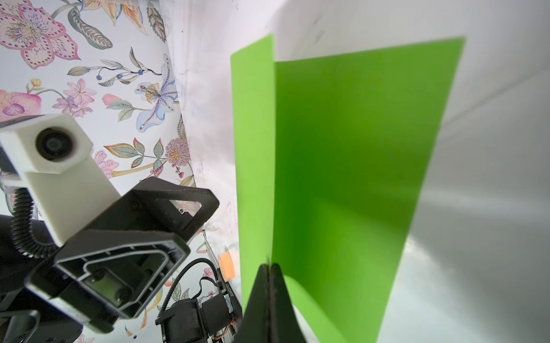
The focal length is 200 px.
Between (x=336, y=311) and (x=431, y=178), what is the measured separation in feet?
0.357

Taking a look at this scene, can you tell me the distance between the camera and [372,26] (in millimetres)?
74

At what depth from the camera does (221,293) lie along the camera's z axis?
1.538ft

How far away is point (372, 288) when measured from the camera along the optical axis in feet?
0.352

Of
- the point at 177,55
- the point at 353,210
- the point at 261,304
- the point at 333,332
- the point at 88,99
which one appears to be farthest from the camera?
the point at 88,99

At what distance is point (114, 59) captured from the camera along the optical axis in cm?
53.5

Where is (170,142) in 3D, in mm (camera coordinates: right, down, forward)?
(-353, -92, 639)

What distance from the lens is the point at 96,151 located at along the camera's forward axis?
54.2 centimetres

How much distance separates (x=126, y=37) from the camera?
542 mm

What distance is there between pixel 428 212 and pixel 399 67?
0.051 metres

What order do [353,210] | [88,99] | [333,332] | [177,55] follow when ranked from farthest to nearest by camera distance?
[88,99] → [177,55] → [333,332] → [353,210]

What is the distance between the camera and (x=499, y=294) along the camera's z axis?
6.6 cm

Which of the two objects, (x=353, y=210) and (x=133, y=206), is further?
(x=133, y=206)

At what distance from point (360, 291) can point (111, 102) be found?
2.384 feet

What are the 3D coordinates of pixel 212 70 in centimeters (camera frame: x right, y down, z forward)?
(-8.2, -12.5, 24.9)

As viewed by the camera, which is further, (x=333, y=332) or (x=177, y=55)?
(x=177, y=55)

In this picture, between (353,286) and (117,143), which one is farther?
(117,143)

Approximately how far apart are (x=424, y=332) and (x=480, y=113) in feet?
0.284

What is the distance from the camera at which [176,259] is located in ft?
0.390

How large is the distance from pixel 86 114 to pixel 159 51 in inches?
10.77

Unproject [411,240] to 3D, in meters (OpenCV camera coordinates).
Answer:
(0.057, 0.027, 0.084)

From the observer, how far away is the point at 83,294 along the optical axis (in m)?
0.134

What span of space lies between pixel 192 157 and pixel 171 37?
0.974ft
